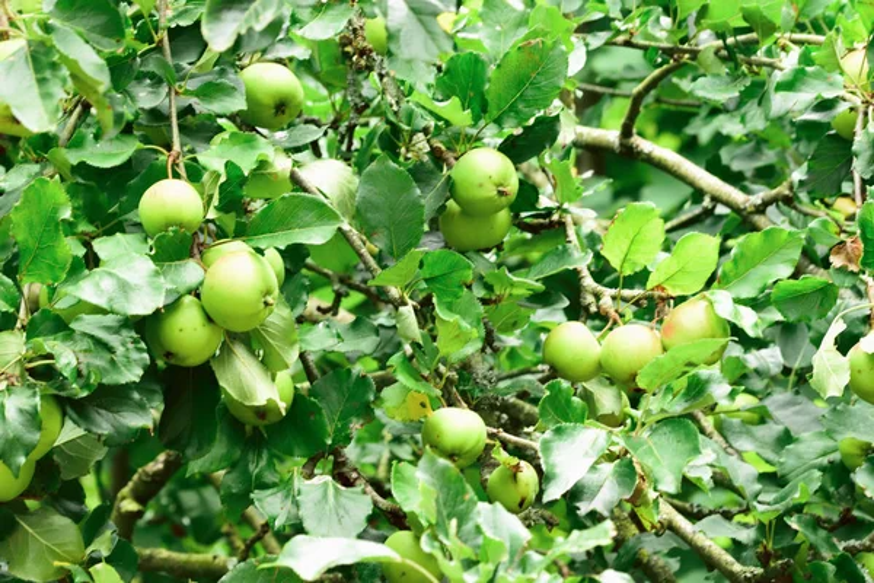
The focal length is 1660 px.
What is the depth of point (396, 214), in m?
1.436
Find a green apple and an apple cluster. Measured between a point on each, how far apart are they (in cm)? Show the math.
Green apple: at (239, 290), depth ≈ 125.7 cm
Apple cluster: at (217, 300), depth ≈ 126.4 cm
Gap across the image ≈ 1.9 cm
Depth gap = 126.4 - 125.7 = 0.7 cm
Total distance = sqrt(gap across the image^2 + depth gap^2) = sqrt(1.9^2 + 0.7^2) = 2.0 cm
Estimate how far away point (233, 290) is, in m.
1.257
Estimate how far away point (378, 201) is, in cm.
143.3
